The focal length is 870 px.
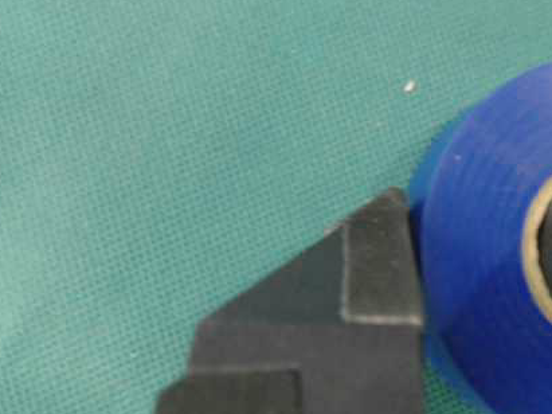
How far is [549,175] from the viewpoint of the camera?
160 mm

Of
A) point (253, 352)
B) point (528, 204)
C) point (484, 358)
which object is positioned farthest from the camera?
point (528, 204)

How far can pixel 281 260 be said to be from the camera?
6.61 inches

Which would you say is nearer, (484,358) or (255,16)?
(484,358)

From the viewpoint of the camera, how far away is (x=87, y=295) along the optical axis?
16.3cm

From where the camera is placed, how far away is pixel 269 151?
0.169 m

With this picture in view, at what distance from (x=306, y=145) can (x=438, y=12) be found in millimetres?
38

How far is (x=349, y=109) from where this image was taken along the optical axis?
17.1 centimetres

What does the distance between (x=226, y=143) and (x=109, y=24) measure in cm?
3.2

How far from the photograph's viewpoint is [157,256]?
0.541 feet

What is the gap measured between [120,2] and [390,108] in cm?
5.6

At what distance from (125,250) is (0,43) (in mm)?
45

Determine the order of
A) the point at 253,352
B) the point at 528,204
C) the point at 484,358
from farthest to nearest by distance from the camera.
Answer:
the point at 528,204
the point at 484,358
the point at 253,352

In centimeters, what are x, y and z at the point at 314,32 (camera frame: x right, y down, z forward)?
(0.8, -3.4, 17.1)

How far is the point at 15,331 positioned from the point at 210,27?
0.067 metres

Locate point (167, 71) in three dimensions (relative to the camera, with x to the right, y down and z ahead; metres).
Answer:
(-0.021, -0.026, 0.167)

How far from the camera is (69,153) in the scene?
0.164 meters

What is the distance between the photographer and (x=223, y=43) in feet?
0.553

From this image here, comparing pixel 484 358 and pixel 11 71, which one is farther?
pixel 11 71

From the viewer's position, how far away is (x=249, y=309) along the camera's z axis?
0.315ft

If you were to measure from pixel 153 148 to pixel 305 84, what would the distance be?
3.2cm

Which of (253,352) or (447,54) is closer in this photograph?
(253,352)

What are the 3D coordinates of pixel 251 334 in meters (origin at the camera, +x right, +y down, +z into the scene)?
(-0.002, 0.013, 0.088)
